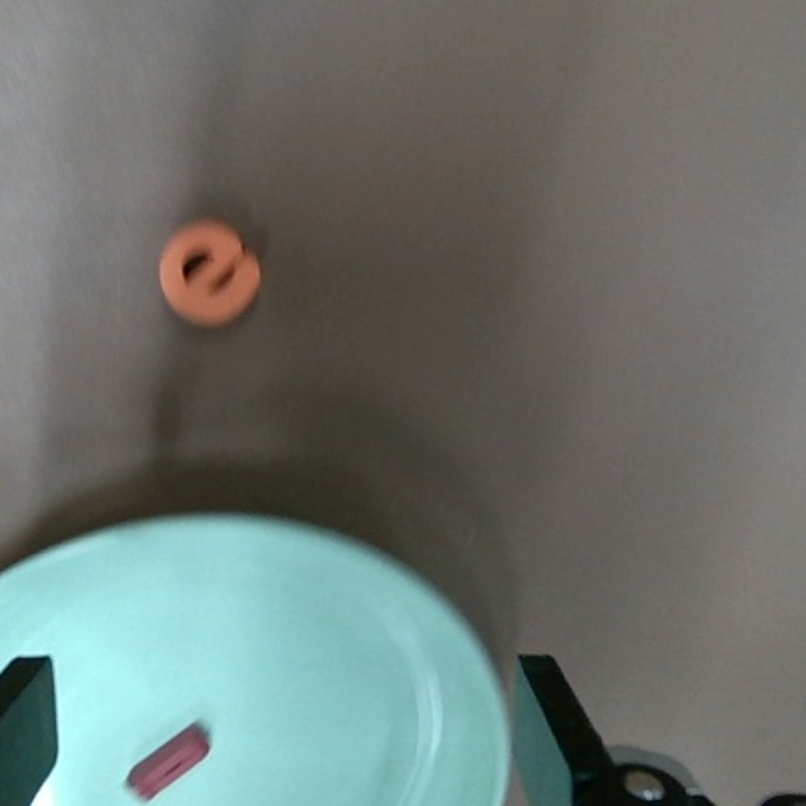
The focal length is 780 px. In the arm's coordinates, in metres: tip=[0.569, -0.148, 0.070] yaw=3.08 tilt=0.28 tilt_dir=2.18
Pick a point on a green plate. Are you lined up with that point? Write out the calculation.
Green plate: at (293, 612)
Spot straight below the gripper: (264, 541)
Error right in the picture ~ 0.009 m
Error up in the picture ~ -0.031 m
Picture right, in the arm's axes = (cos(yaw), sin(yaw)) = (cos(3.08), sin(3.08)) = (-0.998, 0.062)
Picture up, in the arm's axes = (-sin(yaw), cos(yaw)) = (-0.062, -0.998)
Move = error right * picture right + error up * picture up = 0.009 * (-0.998, 0.062) + (-0.031) * (-0.062, -0.998) = (-0.007, 0.031) m
New position = tip + move = (0.569, -0.148) + (-0.007, 0.031) = (0.562, -0.117) m
Distance to move = sqrt((-0.007)**2 + 0.031**2) = 0.032 m
Lined up (within 0.02 m)? 0.032 >= 0.02, so no
